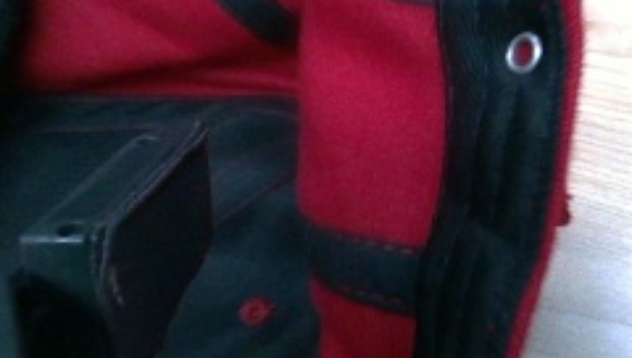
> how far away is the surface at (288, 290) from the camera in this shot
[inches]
6.6 inches
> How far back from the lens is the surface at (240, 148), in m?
0.195 meters
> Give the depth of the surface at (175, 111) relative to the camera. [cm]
20.8 centimeters
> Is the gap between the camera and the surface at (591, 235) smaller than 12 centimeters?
no
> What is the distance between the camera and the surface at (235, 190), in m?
0.186 meters
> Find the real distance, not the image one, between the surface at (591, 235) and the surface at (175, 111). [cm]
14.4 centimeters
